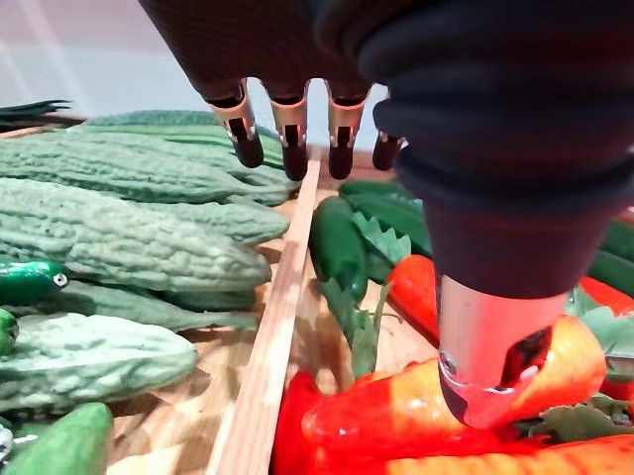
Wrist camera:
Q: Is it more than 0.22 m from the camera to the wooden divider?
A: no
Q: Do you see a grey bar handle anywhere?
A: no
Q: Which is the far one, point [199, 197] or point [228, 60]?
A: point [199, 197]
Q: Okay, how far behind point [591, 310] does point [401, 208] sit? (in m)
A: 0.143 m
